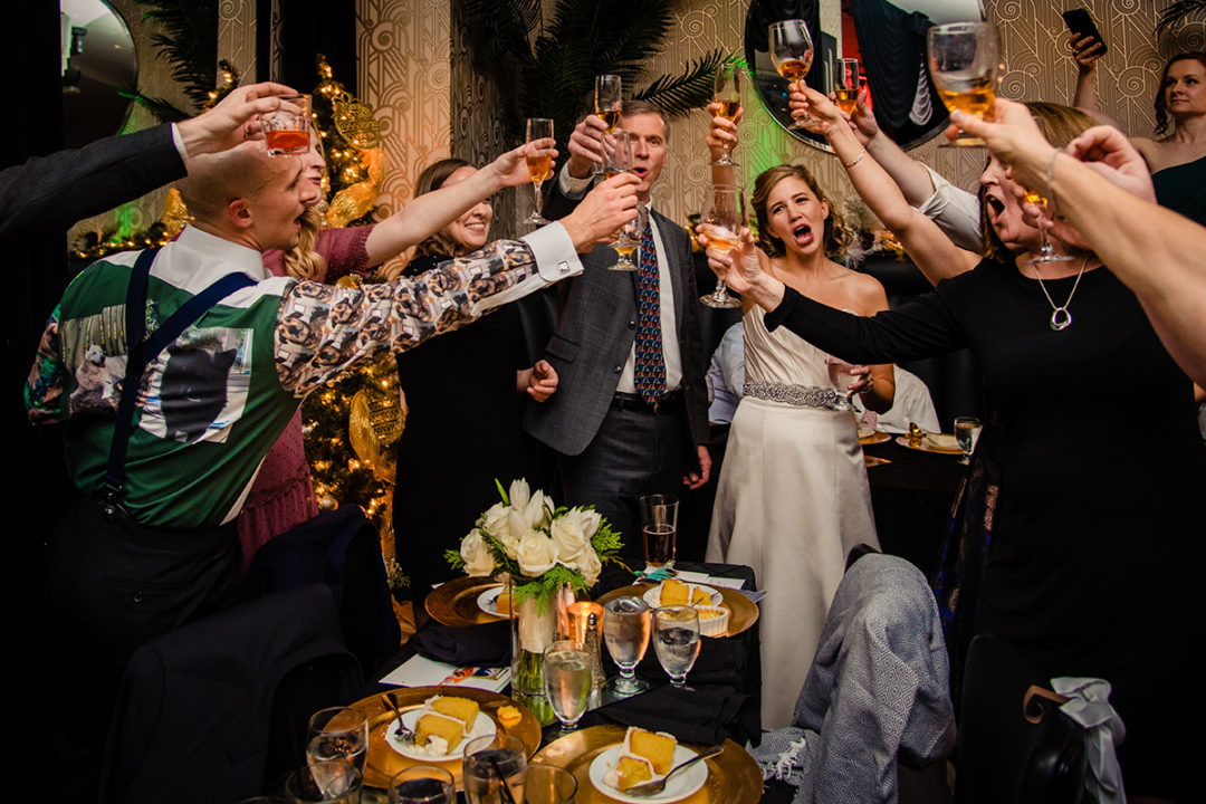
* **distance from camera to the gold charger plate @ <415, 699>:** 195 cm
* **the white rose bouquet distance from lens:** 193 cm
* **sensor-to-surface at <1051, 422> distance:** 222 cm
